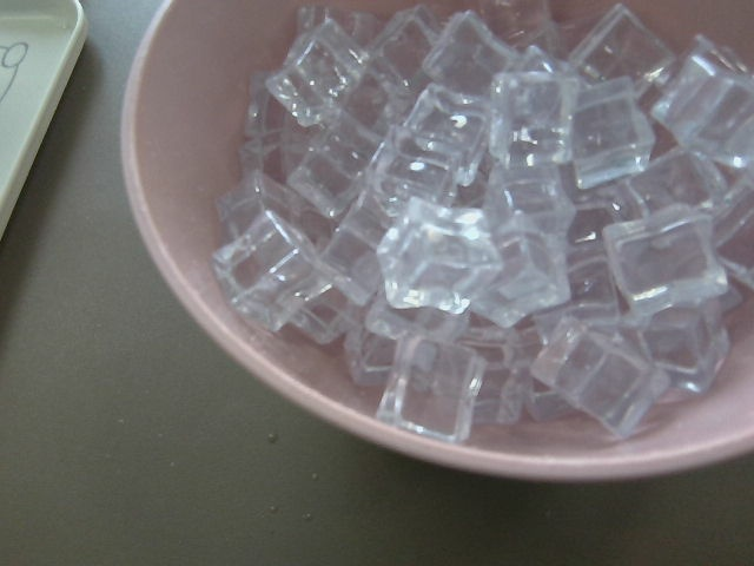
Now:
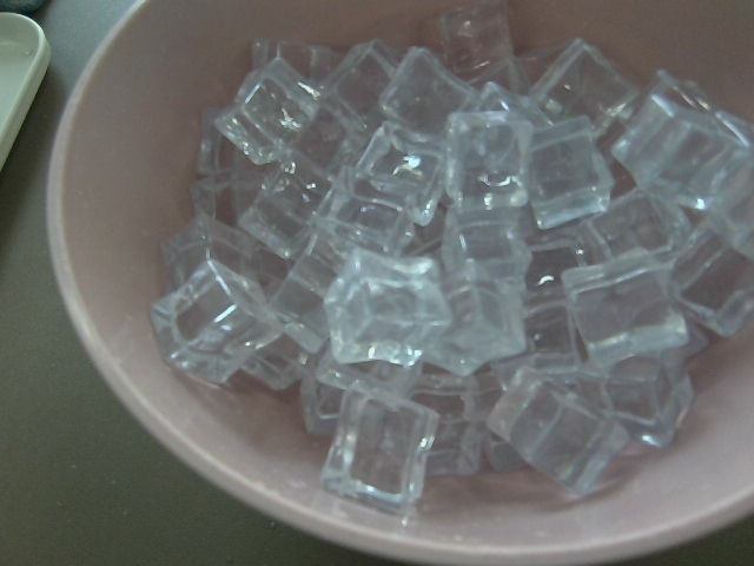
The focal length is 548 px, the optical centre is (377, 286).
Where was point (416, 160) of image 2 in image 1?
[464, 119]
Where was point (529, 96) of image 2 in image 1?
[568, 61]
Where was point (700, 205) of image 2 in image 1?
[738, 163]
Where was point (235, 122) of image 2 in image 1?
[286, 82]
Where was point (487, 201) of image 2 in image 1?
[529, 160]
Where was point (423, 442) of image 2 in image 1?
[473, 383]
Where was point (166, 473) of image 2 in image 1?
[211, 426]
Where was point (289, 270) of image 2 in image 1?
[336, 227]
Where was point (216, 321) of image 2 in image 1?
[272, 270]
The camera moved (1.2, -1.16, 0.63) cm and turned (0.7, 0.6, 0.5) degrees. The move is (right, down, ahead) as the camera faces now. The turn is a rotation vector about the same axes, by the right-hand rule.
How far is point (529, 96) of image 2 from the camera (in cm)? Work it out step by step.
Match in image 1: (568, 61)
Lens distortion: small
Corrected for the turn = (568, 61) rotated by (-0.7, -0.6, -0.5) degrees = (559, 68)
Parallax in x = 559 - 529 = 30 px
Pixels from centre = 559 - 377 = 182 px
Depth = (focal length * move right - pixels from centre * move ahead) / parallax = (548 * 1.2 - 182 * 0.63) / 30 = (657.6 - 114.66) / 30 = 542.94 / 30 = 18.1 cm
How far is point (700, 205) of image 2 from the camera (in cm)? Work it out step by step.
Match in image 1: (738, 163)
Lens distortion: small
Corrected for the turn = (738, 163) rotated by (-0.7, -0.6, -0.5) degrees = (728, 168)
Parallax in y = 168 - 205 = -37 px
Pixels from centre = 168 - 286 = -118 px
Depth = (focal length * move down - pixels from centre * move ahead) / parallax = (548 * (-1.16) - (-118) * 0.63) / (-37) = (-635.68 - (-74.34)) / (-37) = -561.34 / (-37) = 15.2 cm
